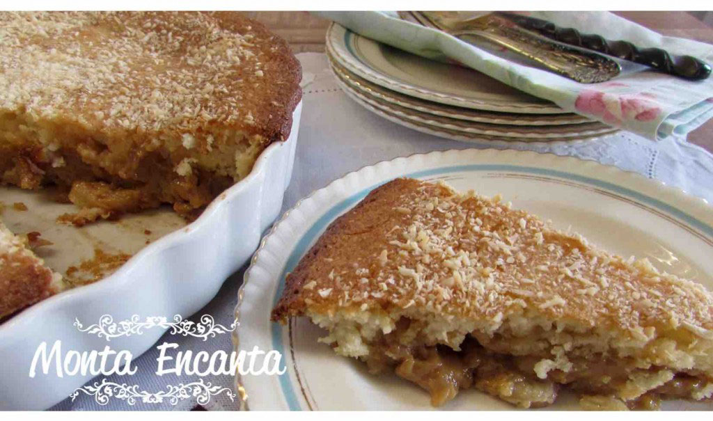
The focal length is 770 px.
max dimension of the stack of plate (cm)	17.0
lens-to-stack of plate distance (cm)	43.1
